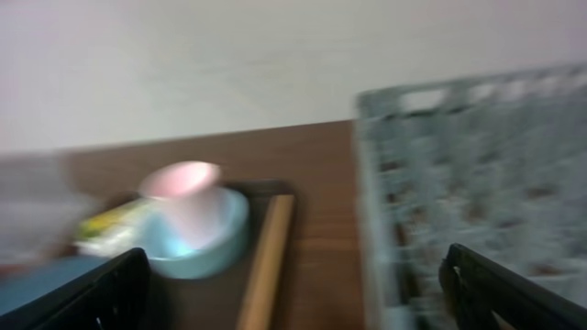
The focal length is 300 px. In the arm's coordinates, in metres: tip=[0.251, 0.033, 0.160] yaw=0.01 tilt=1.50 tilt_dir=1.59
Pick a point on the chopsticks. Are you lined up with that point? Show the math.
Chopsticks: pixel (266, 257)
Where the gripper would land if lowered vertically: below the picture
Gap right in the picture ≈ -0.064 m
Gap up in the picture ≈ 0.169 m
Picture right, in the arm's axes = (cos(yaw), sin(yaw)) = (cos(0.01), sin(0.01)) = (1.000, 0.010)
Picture up, in the arm's axes = (-sin(yaw), cos(yaw)) = (-0.010, 1.000)
Move = gap right × picture right + gap up × picture up = -0.064 × (1.000, 0.010) + 0.169 × (-0.010, 1.000) = (-0.066, 0.168) m
Goal = tip + move = (0.251, 0.033) + (-0.066, 0.168) = (0.185, 0.201) m
Distance to move = √((-0.066)² + 0.168²) = 0.180 m
Lined up (within 0.02 m)? 0.180 ≥ 0.02, so no
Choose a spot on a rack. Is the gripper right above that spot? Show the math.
Rack: pixel (477, 182)
Where the gripper would land if lowered vertically: below the picture
Gap right in the picture ≈ 0.191 m
Gap up in the picture ≈ 0.234 m
Picture right, in the arm's axes = (cos(yaw), sin(yaw)) = (cos(0.01), sin(0.01)) = (1.000, 0.010)
Picture up, in the arm's axes = (-sin(yaw), cos(yaw)) = (-0.010, 1.000)
Move = gap right × picture right + gap up × picture up = 0.191 × (1.000, 0.010) + 0.234 × (-0.010, 1.000) = (0.189, 0.236) m
Goal = tip + move = (0.251, 0.033) + (0.189, 0.236) = (0.440, 0.269) m
Distance to move = √(0.189² + 0.236²) = 0.302 m
Lined up (within 0.02 m)? 0.302 ≥ 0.02, so no
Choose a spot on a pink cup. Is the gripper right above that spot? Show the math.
Pink cup: pixel (187, 197)
Where the gripper would land if lowered vertically: below the picture
Gap right in the picture ≈ -0.123 m
Gap up in the picture ≈ 0.177 m
Picture right, in the arm's axes = (cos(yaw), sin(yaw)) = (cos(0.01), sin(0.01)) = (1.000, 0.010)
Picture up, in the arm's axes = (-sin(yaw), cos(yaw)) = (-0.010, 1.000)
Move = gap right × picture right + gap up × picture up = -0.123 × (1.000, 0.010) + 0.177 × (-0.010, 1.000) = (-0.125, 0.176) m
Goal = tip + move = (0.251, 0.033) + (-0.125, 0.176) = (0.126, 0.209) m
Distance to move = √((-0.125)² + 0.176²) = 0.216 m
Lined up (within 0.02 m)? 0.216 ≥ 0.02, so no
